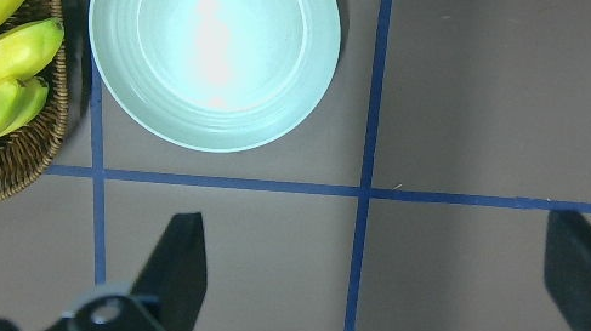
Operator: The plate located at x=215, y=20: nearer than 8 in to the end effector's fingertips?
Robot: no
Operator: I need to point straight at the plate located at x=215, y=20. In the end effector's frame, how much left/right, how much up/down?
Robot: left by 4.5 in, then up by 1.1 in
